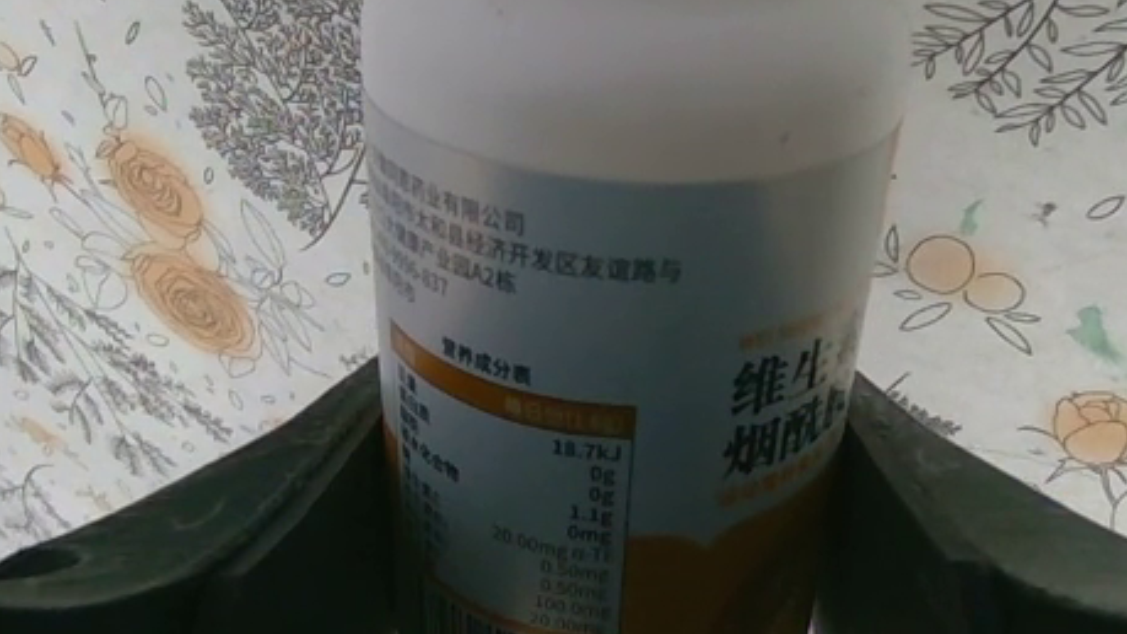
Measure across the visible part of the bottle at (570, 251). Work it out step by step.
Real span ~ 4.5 cm
Opposite edges: (374, 240), (869, 269)
Span in the image = sqrt((869 - 374)**2 + (269 - 240)**2) = 496 px
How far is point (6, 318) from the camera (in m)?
0.33
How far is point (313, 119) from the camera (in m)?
0.21
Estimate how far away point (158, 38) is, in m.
0.22
